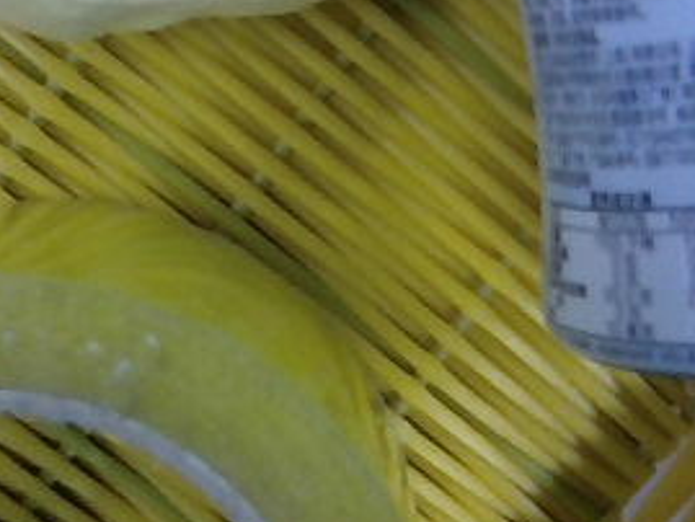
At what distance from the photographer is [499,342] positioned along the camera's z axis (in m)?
0.193

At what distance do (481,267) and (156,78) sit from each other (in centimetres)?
5.8

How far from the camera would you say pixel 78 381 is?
0.138 meters

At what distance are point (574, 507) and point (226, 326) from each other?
84 mm

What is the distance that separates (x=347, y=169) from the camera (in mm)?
185

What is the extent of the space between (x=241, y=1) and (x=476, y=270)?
60mm

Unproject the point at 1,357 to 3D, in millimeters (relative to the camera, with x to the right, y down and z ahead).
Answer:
(-40, 11, 137)

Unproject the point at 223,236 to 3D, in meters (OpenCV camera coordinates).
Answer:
(-0.019, -0.004, 0.187)

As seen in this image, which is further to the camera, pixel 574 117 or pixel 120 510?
pixel 120 510

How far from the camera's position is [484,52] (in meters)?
0.182

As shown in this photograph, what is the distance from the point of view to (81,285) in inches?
5.41

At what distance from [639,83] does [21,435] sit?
0.110 meters

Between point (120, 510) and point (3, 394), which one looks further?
point (120, 510)

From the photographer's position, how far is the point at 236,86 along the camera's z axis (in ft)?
0.592

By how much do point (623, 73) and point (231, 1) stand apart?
0.049 metres

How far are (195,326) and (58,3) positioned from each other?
43 millimetres

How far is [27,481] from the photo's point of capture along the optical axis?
192mm

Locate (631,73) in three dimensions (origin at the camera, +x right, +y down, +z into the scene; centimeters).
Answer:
(3.3, -2.2, 14.3)

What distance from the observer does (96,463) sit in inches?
7.59

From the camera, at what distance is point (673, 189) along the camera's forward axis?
14.5cm
